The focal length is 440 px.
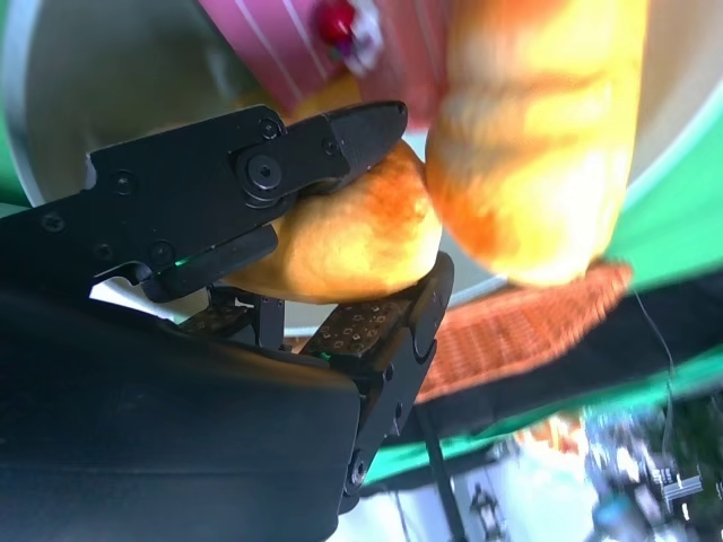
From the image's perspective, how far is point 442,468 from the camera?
767 mm

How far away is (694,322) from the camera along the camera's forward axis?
0.840 m

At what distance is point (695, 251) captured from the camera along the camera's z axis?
51.2 centimetres

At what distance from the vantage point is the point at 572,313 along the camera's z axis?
36.6 cm

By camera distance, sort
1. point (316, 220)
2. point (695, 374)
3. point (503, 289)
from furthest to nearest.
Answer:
point (695, 374) → point (503, 289) → point (316, 220)

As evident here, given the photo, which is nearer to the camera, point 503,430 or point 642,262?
point 642,262

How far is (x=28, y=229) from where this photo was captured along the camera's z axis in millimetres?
62

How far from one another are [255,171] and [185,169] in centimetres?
1.2

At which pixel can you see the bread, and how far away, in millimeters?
(351, 243), 105 millimeters

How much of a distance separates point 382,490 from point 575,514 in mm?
993

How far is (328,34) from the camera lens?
136 mm

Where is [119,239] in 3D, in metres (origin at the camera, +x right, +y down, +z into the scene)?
(-0.039, -0.005, 0.068)

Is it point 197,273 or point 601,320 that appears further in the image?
point 601,320

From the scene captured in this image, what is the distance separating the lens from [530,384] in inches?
32.66

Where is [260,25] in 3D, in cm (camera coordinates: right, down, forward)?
(-3.3, -7.7, 13.7)

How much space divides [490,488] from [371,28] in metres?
1.449

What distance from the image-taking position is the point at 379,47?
131 millimetres
